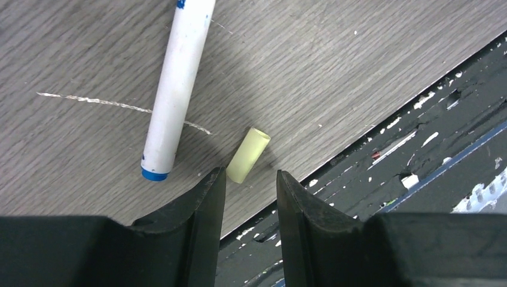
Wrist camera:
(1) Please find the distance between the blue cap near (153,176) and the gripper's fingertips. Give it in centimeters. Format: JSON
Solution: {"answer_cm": 5}
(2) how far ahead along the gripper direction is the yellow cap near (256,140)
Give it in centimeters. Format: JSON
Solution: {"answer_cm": 1}
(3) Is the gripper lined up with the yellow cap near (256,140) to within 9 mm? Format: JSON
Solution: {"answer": false}
